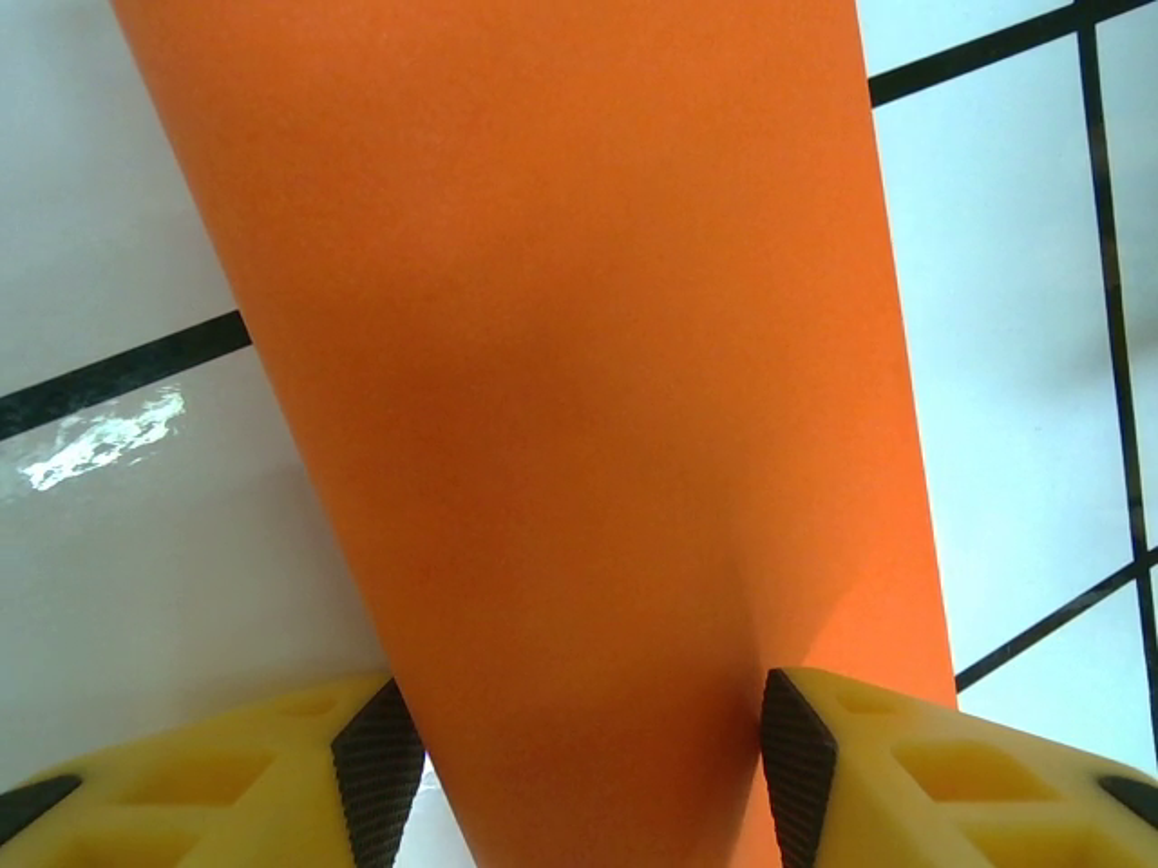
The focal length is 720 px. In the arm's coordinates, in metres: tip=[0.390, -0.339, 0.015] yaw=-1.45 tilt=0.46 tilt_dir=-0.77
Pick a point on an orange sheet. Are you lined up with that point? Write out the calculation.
Orange sheet: at (556, 257)
Spot straight below the gripper: (584, 695)
Error right in the picture ≈ -0.003 m
Error up in the picture ≈ 0.057 m
Picture right, in the arm's axes = (cos(yaw), sin(yaw)) = (cos(-1.45), sin(-1.45)) = (0.121, -0.993)
Picture up, in the arm's axes = (-sin(yaw), cos(yaw)) = (0.993, 0.121)
Move = error right × picture right + error up × picture up = -0.003 × (0.121, -0.993) + 0.057 × (0.993, 0.121) = (0.056, 0.010) m
Goal = tip + move = (0.390, -0.339) + (0.056, 0.010) = (0.446, -0.329) m
Distance to move = √(0.056² + 0.010²) = 0.057 m
Lined up (within 0.02 m)? 0.057 ≥ 0.02, so no
